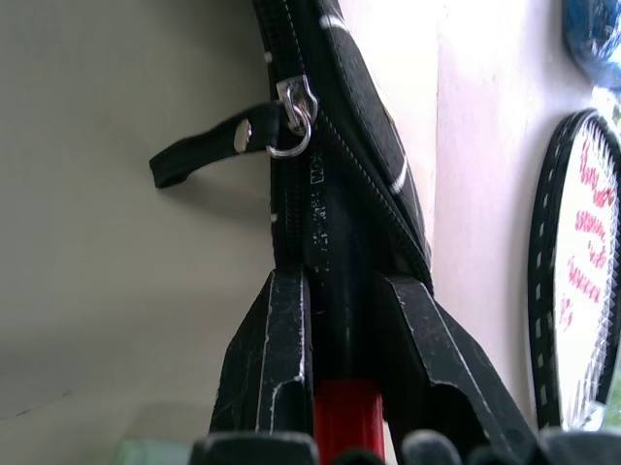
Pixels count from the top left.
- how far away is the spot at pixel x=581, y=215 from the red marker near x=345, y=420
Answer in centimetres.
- 36.0 cm
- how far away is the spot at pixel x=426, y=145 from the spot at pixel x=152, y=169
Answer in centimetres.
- 16.0 cm
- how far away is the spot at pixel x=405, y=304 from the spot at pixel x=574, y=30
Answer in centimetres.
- 38.1 cm
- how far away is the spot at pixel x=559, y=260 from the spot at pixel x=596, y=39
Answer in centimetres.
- 19.1 cm
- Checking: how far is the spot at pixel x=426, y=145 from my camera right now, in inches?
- 8.8 in
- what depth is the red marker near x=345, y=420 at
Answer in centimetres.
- 7.8 cm
